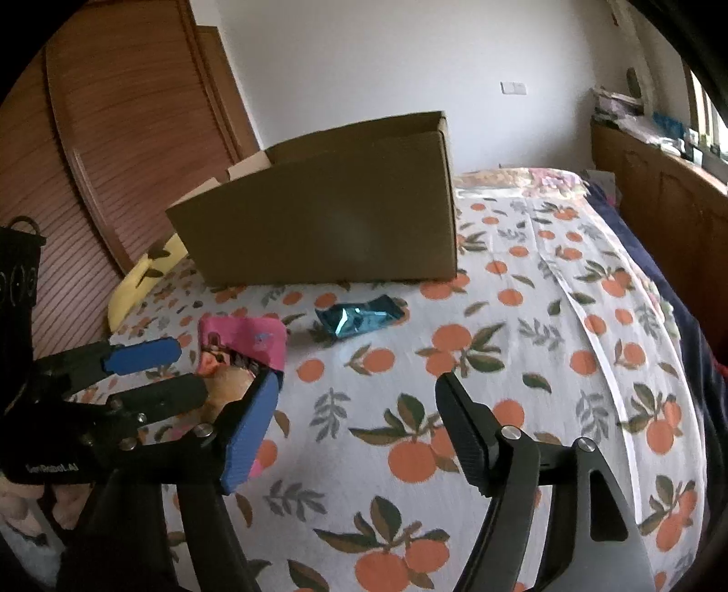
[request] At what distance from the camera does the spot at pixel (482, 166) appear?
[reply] ~168.7 centimetres
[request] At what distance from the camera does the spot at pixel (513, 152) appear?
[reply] ~153.6 centimetres
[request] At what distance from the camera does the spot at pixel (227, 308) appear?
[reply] ~28.9 centimetres
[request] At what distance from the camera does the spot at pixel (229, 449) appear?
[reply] ~6.7 centimetres
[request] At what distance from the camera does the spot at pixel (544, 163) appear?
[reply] ~148.8 centimetres
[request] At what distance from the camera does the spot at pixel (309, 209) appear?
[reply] ~21.7 centimetres
